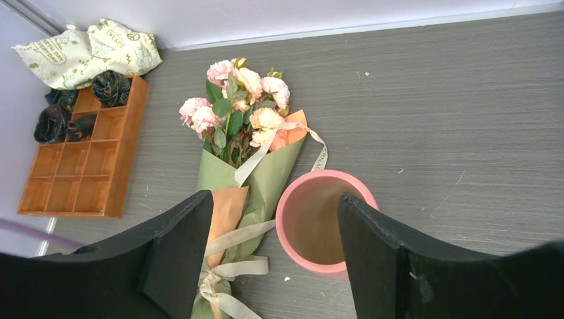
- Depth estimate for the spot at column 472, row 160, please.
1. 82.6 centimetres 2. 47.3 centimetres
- 2.
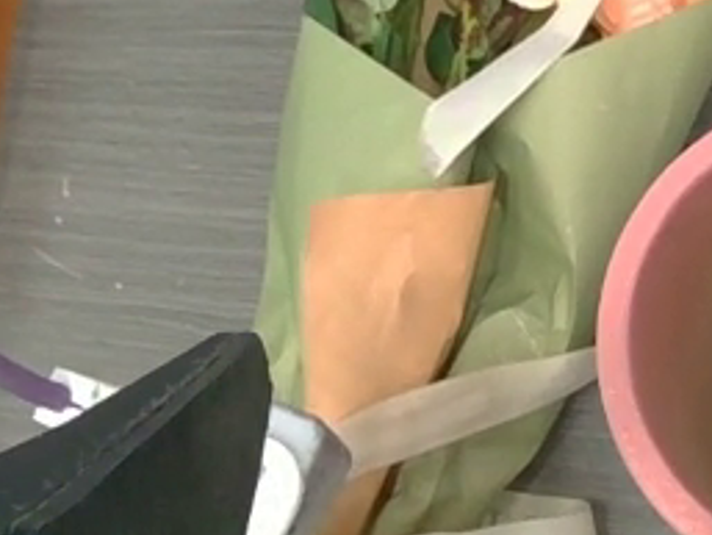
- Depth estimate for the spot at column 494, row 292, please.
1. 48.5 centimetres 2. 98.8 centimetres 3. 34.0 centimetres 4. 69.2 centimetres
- 1.
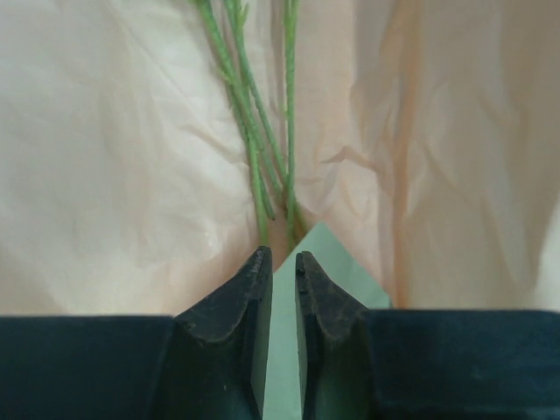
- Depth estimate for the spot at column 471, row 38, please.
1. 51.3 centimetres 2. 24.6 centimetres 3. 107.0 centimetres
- 2.
